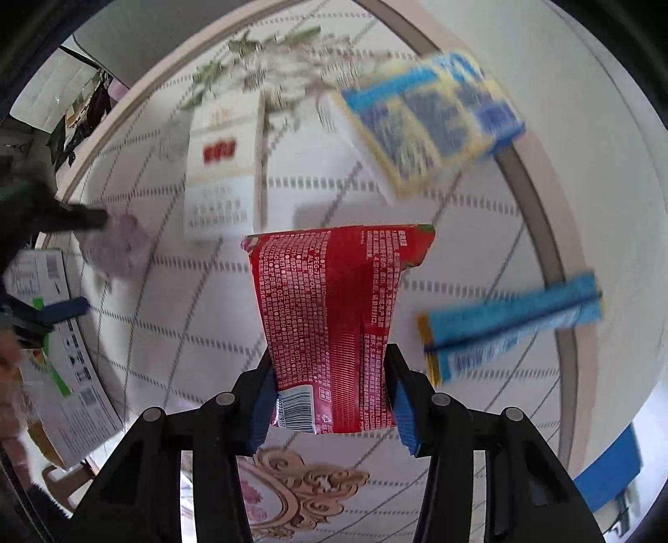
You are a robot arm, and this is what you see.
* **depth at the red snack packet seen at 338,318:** 0.090 metres.
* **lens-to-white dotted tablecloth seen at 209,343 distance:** 0.180 metres.
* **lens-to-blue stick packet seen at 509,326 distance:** 0.129 metres.
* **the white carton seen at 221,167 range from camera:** 0.163 metres.
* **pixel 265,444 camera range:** 0.186 metres.
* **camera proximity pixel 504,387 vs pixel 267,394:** Pixel 267,394.
